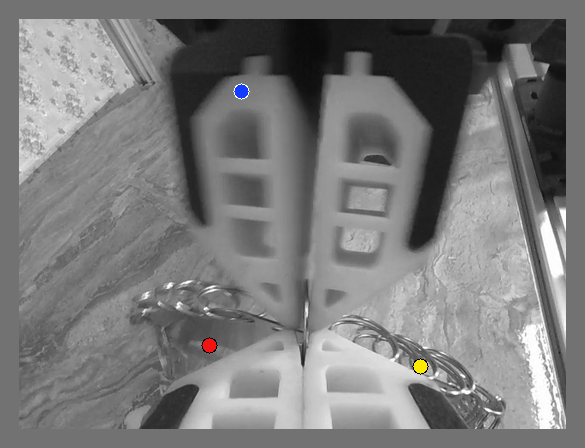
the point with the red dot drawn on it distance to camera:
28.7 cm
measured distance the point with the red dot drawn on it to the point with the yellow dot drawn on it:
17.0 cm
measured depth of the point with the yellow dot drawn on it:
23.2 cm
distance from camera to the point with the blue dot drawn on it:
6.4 cm
